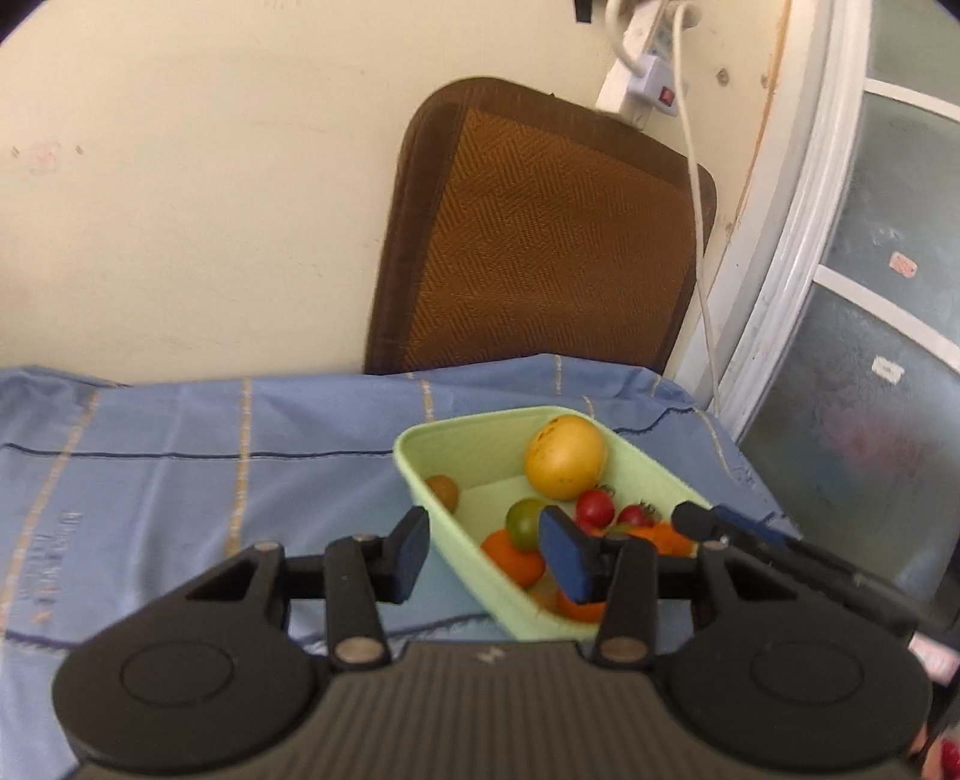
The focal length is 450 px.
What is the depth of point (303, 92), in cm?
24.9
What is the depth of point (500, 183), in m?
0.332
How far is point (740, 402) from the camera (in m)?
0.510
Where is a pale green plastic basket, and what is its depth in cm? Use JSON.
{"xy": [478, 450], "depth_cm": 31.3}
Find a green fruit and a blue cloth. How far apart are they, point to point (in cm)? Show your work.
Green fruit: at (525, 513), depth ≈ 22.4 cm
Blue cloth: at (148, 502), depth ≈ 21.5 cm
Difference across the image ≈ 23.1 cm
Depth difference = 22.4 − 21.5 = 0.9 cm
Straight-line distance = √(difference across the image² + depth difference²) = √(23.1² + 0.9²) = 23.1 cm
